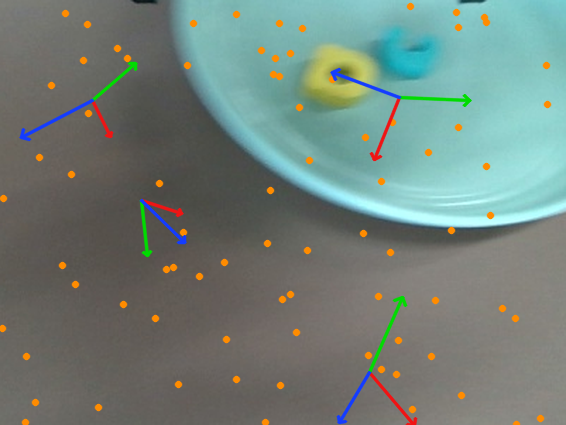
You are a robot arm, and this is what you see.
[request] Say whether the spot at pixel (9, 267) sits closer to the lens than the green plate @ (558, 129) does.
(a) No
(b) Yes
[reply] b
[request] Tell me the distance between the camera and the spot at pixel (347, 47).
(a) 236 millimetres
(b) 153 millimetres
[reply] a
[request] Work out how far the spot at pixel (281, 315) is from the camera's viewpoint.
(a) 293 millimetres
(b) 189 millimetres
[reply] b
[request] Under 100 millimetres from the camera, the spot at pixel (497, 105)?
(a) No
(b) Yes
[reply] a
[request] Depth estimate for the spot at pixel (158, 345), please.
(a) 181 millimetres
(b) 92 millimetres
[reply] a
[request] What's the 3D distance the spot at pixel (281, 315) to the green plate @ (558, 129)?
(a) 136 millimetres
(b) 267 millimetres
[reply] a
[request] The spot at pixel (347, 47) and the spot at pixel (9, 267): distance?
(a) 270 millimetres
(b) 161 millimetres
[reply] b
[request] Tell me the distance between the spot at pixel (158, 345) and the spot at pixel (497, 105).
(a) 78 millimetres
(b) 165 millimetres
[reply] b
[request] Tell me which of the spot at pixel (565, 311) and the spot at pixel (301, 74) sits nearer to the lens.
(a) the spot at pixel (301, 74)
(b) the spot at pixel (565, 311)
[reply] b
